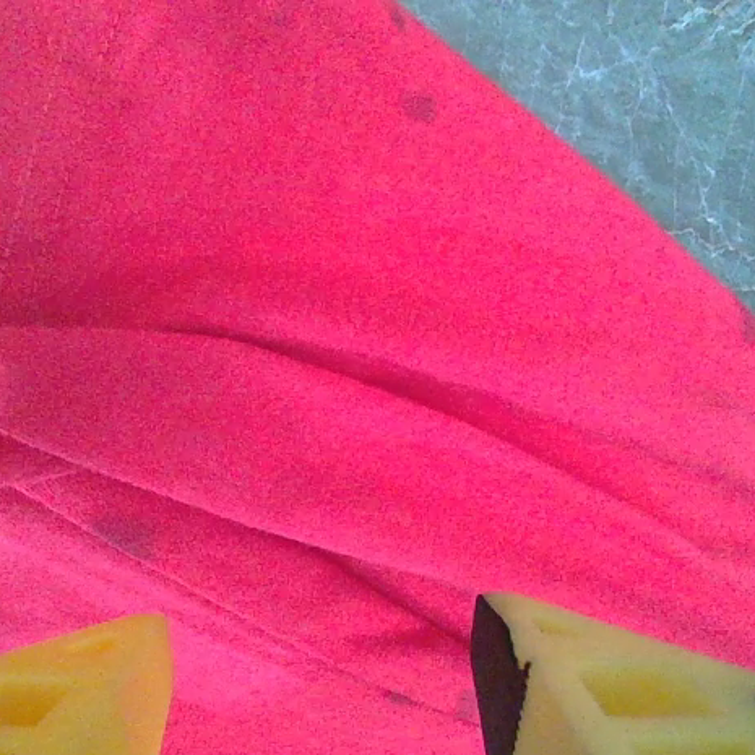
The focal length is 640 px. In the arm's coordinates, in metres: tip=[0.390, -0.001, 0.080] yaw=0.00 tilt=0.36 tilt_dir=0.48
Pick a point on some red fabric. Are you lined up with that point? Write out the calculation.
Red fabric: at (220, 317)
Going straight down, the gripper lands at: (234, 459)
Offset right in the image: about 0.000 m
Offset up in the image: about 0.034 m
Image right, in the arm's axes = (cos(yaw), sin(yaw)) = (cos(0.00), sin(0.00)) = (1.000, 0.000)
Image up, in the arm's axes = (-sin(yaw), cos(yaw)) = (0.000, 1.000)
Move = offset right * image right + offset up * image up = 0.000 * (1.000, 0.000) + 0.034 * (0.000, 1.000) = (0.000, 0.034) m
Target = tip + move = (0.390, -0.001) + (0.000, 0.034) = (0.390, 0.033) m
Distance to move = sqrt(0.000^2 + 0.034^2) = 0.034 m
Lined up (within 0.02 m)? 0.034 >= 0.02, so no
